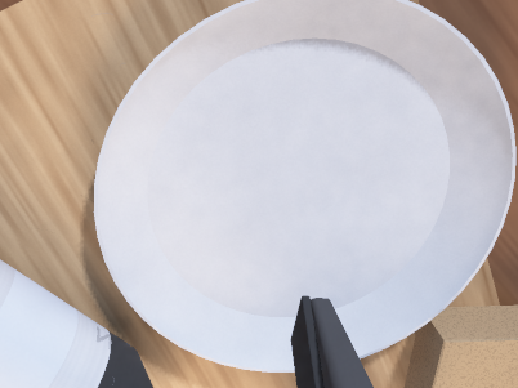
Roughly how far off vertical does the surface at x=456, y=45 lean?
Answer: ~47°
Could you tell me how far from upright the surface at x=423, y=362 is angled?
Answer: ~0°
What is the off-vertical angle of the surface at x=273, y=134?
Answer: ~90°
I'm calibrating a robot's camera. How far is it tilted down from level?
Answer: ~63°
